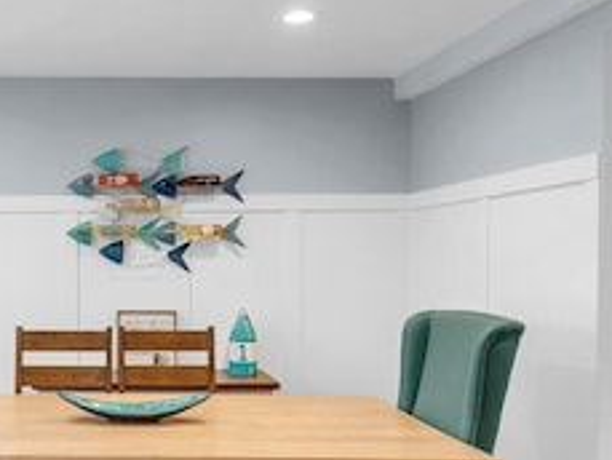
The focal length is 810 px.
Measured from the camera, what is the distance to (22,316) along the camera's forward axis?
4.06m

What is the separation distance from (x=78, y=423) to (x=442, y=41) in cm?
243

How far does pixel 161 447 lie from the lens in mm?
2065

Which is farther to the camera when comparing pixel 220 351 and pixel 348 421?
pixel 220 351

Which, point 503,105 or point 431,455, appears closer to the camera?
point 431,455

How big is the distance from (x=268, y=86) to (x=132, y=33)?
3.67ft

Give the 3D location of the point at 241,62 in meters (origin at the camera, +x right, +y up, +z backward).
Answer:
(-0.34, 0.81, -4.03)

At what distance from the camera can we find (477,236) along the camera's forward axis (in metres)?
3.83

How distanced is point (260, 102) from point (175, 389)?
1916 millimetres

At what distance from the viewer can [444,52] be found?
13.1ft

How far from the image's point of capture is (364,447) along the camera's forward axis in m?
2.19

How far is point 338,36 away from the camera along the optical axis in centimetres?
366

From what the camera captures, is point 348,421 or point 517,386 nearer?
point 348,421

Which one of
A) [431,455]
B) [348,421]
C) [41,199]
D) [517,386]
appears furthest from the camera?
[41,199]

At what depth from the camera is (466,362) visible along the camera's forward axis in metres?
2.56

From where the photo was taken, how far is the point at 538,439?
3301 mm

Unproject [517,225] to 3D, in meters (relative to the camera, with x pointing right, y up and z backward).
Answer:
(0.81, 0.01, -3.49)

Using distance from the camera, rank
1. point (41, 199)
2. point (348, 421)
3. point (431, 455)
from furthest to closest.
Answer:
point (41, 199) → point (348, 421) → point (431, 455)

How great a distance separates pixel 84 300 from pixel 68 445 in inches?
86.5

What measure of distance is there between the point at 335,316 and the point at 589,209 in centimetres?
171

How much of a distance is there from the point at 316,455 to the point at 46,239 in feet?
8.30

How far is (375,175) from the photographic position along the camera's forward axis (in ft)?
14.9

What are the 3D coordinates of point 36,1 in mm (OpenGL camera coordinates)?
(-1020, 861, -2951)
